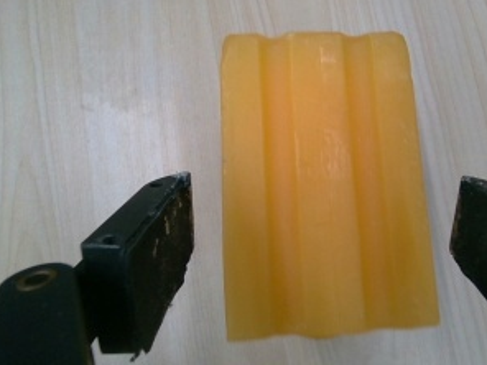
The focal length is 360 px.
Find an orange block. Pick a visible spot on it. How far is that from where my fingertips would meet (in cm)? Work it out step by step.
Where the fingertips would meet: at (315, 188), depth ≈ 11.2 cm
Orange block: at (326, 181), depth ≈ 12.5 cm
Forward = object depth - fingertip depth = 12.5 - 11.2 = 1.3 cm
Right of the fingertips ≈ 0.5 cm
Down from the fingertips ≈ -0.2 cm
Straight-line distance = √(forward² + right² + down²) = √(1.3² + 0.5² + (-0.2)²) = 1.4 cm
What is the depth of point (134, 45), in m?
0.22
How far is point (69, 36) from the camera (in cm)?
22.1
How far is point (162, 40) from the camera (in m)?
0.22
